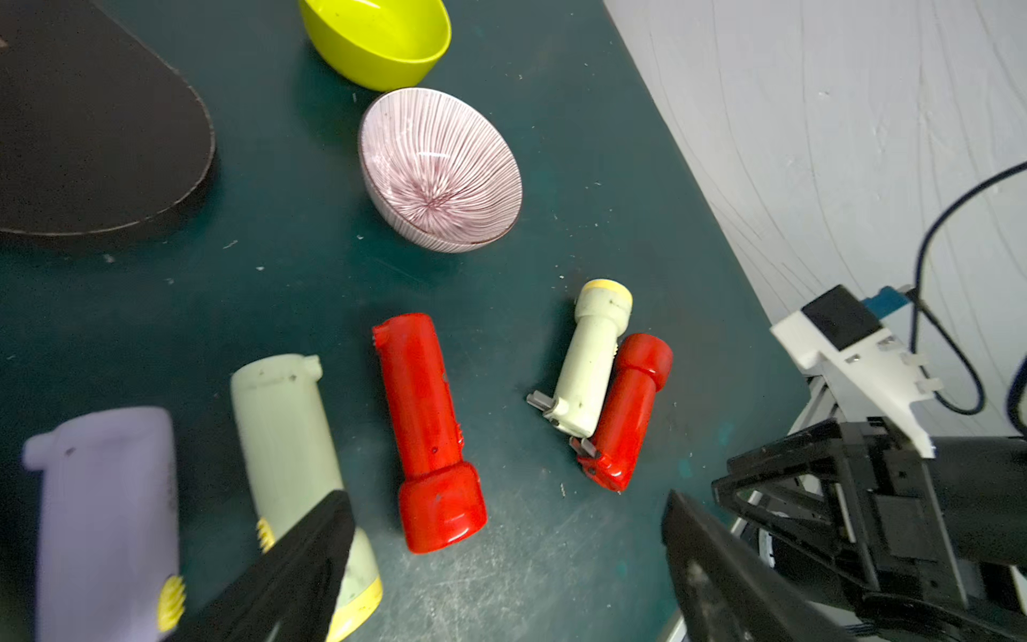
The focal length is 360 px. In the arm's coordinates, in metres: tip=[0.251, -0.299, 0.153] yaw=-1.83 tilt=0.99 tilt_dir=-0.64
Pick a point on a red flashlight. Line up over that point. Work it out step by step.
Red flashlight: pixel (444, 516)
Where the gripper would land: (386, 495)
Gap right in the picture ≈ 0.022 m
Gap up in the picture ≈ -0.009 m
Picture right, in the arm's axes = (cos(yaw), sin(yaw)) = (cos(-1.83), sin(-1.83)) = (-0.256, -0.967)
Picture up, in the arm's axes = (-sin(yaw), cos(yaw)) = (0.967, -0.256)
Move = gap right * picture right + gap up * picture up = 0.022 * (-0.256, -0.967) + (-0.009) * (0.967, -0.256) = (-0.014, -0.019) m
Target = tip + move = (0.251, -0.299) + (-0.014, -0.019) = (0.237, -0.318) m
Length of the move = sqrt((-0.014)^2 + (-0.019)^2) = 0.024 m
Lined up to begin with (within 0.02 m)? 0.024 >= 0.02, so no
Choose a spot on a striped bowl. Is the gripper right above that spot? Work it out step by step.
Striped bowl: pixel (436, 157)
Where the gripper would land: (386, 495)
Gap right in the picture ≈ 0.002 m
Gap up in the picture ≈ 0.222 m
Picture right, in the arm's axes = (cos(yaw), sin(yaw)) = (cos(-1.83), sin(-1.83)) = (-0.256, -0.967)
Picture up, in the arm's axes = (-sin(yaw), cos(yaw)) = (0.967, -0.256)
Move = gap right * picture right + gap up * picture up = 0.002 * (-0.256, -0.967) + 0.222 * (0.967, -0.256) = (0.214, -0.059) m
Target = tip + move = (0.251, -0.299) + (0.214, -0.059) = (0.465, -0.358) m
Length of the move = sqrt(0.214^2 + (-0.059)^2) = 0.222 m
Lined up (within 0.02 m)? 0.222 >= 0.02, so no
